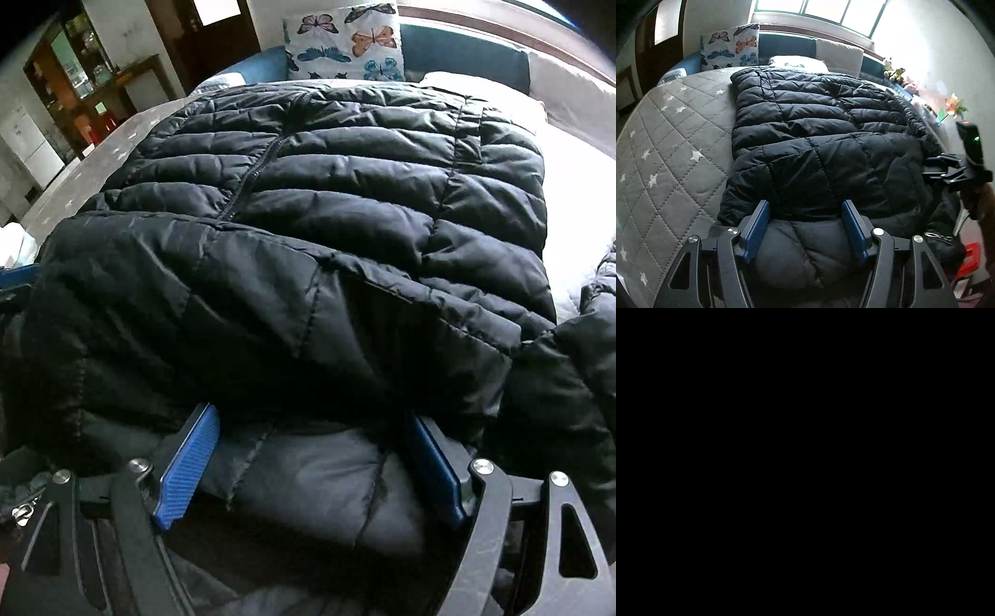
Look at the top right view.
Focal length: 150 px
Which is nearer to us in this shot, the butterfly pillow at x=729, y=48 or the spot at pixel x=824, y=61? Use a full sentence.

The nearer to the camera, of the butterfly pillow at x=729, y=48 and the spot at pixel x=824, y=61, is the butterfly pillow at x=729, y=48.

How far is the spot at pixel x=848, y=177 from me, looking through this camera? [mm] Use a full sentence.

The spot at pixel x=848, y=177 sits 136 mm from the camera.

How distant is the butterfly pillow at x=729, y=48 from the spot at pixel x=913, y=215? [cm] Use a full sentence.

Measured point to point, the spot at pixel x=913, y=215 and the butterfly pillow at x=729, y=48 are 169.3 cm apart.

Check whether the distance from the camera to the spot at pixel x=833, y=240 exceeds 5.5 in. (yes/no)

No.

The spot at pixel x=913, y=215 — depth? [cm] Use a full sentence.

Relative to the camera, the spot at pixel x=913, y=215 sits at a depth of 12.8 cm.

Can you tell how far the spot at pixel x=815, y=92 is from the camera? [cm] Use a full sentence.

The z-distance from the camera to the spot at pixel x=815, y=92 is 28.4 cm.

